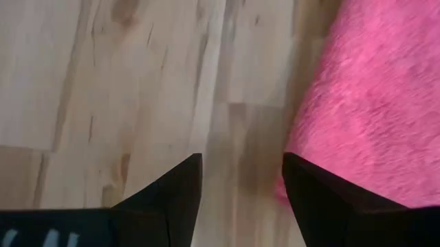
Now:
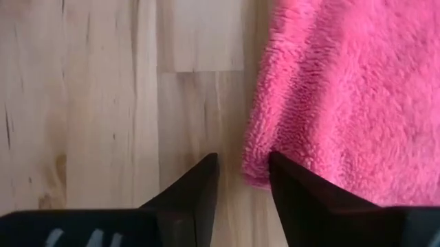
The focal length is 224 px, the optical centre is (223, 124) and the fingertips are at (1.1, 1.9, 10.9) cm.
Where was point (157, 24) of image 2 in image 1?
[219, 64]
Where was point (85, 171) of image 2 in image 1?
[142, 170]
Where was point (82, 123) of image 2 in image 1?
[147, 132]
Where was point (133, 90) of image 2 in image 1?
[191, 112]
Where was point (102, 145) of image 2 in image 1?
[159, 152]
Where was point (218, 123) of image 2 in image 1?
[257, 149]
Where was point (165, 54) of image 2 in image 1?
[221, 88]
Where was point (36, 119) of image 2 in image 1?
[113, 123]
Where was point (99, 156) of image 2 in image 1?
[155, 160]
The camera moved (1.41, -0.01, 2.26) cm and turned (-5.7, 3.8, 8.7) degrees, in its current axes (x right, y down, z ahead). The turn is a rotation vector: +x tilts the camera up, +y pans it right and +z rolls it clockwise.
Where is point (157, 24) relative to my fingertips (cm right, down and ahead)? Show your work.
Match in image 1: (219, 64)
Lens distortion: small
Corrected for the turn = (219, 64) rotated by (5.7, -3.8, -8.7) degrees = (193, 42)
Disparity in x = 193 - 157 = 36 px
Pixels from centre = 193 - 223 = -30 px
Depth = (focal length * move right - pixels from centre * move ahead) / disparity = (224 * 1.41 - (-30) * 2.26) / 36 = (315.84 - (-67.8)) / 36 = 383.64 / 36 = 10.7 cm
Right of the camera = (x - centre x) * depth / focal length = (157 - 223) * 10.7 / 224 = -3.2 cm
Down from the camera = (y - centre y) * depth / focal length = (24 - 124) * 10.7 / 224 = -4.8 cm
From the fingertips = (right, down, depth) - fingertips = (-3.2, -4.8, 10.7) - (1.1, 1.9, 10.9) = (-4.3, -6.7, -0.2) cm
Would closing now pinch that exact spot? no
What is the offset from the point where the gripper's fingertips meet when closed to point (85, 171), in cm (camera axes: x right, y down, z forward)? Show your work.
Match in image 1: (142, 170)
Lens distortion: small
Corrected for the turn = (142, 170) rotated by (5.7, -3.8, -8.7) degrees = (133, 161)
Disparity in x = 133 - 85 = 48 px
Pixels from centre = 133 - 223 = -90 px
Depth = (focal length * move right - pixels from centre * move ahead) / disparity = (224 * 1.41 - (-90) * 2.26) / 48 = (315.84 - (-203.4)) / 48 = 519.24 / 48 = 10.8 cm
Right of the camera = (x - centre x) * depth / focal length = (85 - 223) * 10.8 / 224 = -6.7 cm
Down from the camera = (y - centre y) * depth / focal length = (171 - 124) * 10.8 / 224 = 2.3 cm
From the fingertips = (right, down, depth) - fingertips = (-6.7, 2.3, 10.8) - (1.1, 1.9, 10.9) = (-7.8, 0.4, -0.1) cm
Would closing now pinch that exact spot? no
